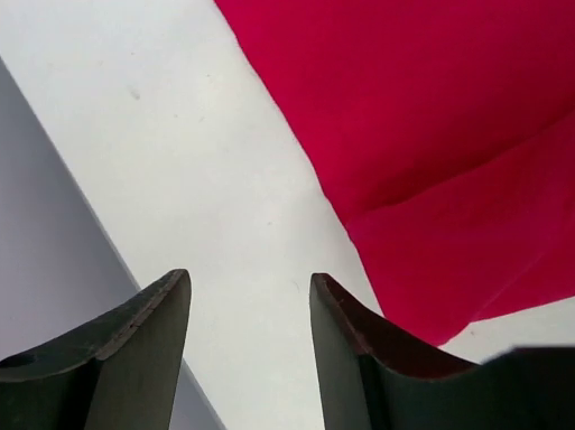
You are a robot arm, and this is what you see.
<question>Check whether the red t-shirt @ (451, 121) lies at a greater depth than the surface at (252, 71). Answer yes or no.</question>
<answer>No.</answer>
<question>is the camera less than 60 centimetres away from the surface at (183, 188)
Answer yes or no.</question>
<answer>Yes.</answer>
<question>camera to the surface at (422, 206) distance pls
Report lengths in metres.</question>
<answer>Approximately 0.217 metres.</answer>
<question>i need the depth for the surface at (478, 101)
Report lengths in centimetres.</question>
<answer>Approximately 19.1 centimetres.</answer>
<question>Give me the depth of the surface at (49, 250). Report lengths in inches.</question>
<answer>Approximately 14.3 inches.</answer>
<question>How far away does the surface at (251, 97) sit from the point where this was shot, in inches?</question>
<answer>Approximately 9.5 inches.</answer>
